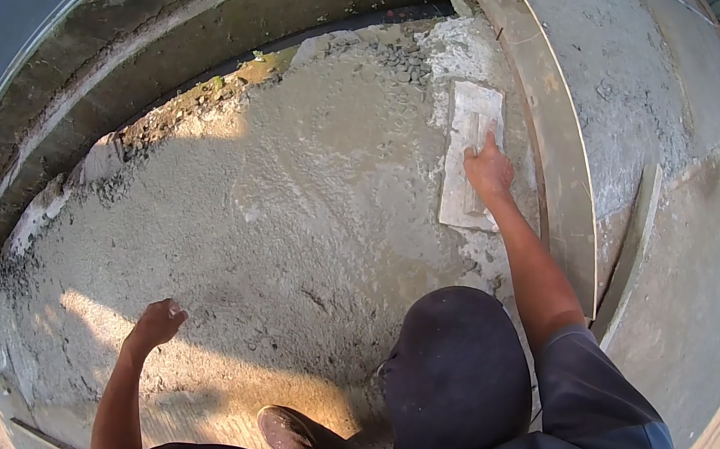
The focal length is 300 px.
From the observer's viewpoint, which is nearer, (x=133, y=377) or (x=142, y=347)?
(x=133, y=377)

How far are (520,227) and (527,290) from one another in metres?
0.102

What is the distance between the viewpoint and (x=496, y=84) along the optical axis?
61.8 cm

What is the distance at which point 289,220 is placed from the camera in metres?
0.613

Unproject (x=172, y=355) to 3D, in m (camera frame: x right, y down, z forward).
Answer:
(-0.466, 0.316, 0.585)

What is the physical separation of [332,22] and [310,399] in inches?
54.86

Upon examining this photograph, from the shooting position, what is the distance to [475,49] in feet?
2.055

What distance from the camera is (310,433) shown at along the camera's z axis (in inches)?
21.23

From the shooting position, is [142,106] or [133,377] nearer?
[133,377]

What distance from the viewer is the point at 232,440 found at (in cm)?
55.7

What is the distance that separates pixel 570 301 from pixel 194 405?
0.825m

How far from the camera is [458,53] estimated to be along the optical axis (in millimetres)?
623

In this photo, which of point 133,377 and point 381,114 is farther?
point 381,114

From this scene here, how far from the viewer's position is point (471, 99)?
1.966ft

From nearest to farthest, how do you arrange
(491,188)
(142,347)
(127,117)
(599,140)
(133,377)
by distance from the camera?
(133,377) → (142,347) → (491,188) → (599,140) → (127,117)

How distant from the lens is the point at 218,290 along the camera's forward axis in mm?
600

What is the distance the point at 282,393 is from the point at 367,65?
2.559 feet

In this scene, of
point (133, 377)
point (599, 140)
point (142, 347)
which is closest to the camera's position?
point (133, 377)

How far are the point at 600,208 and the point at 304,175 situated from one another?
734mm

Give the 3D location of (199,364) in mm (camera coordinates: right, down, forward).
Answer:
(-381, 325, 580)

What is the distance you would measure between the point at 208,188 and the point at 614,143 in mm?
1036

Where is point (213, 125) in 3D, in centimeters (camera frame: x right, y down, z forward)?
(-35.7, -24.8, 64.6)

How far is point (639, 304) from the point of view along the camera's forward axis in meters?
0.574
